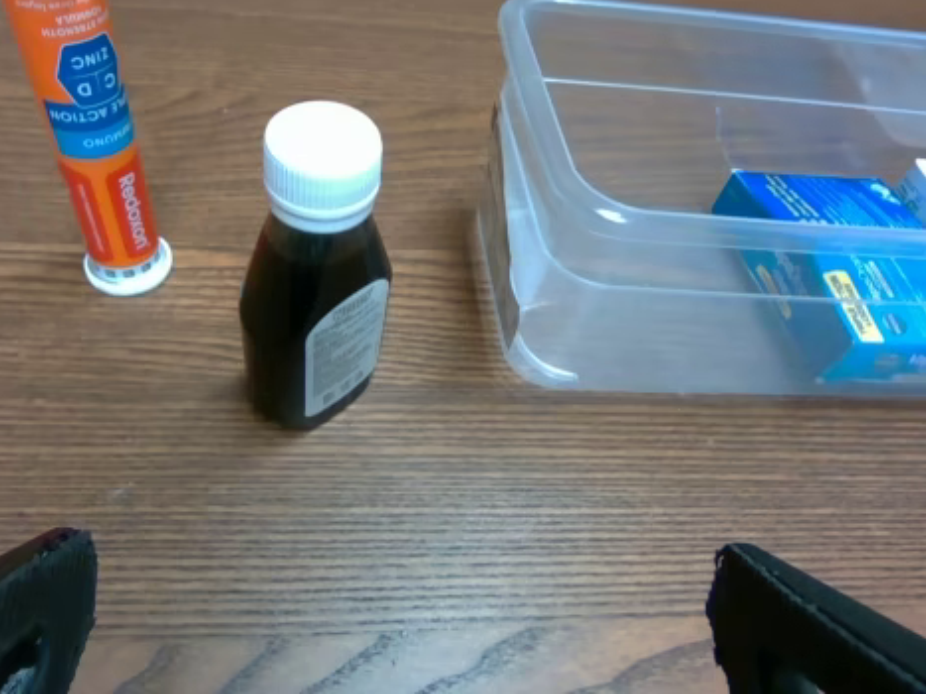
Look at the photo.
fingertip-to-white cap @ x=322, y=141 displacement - left 19 mm, then up 46 mm, then forward 91 mm
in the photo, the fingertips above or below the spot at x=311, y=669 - above
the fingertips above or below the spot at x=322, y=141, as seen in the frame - below
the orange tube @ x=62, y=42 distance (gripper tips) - 172 mm
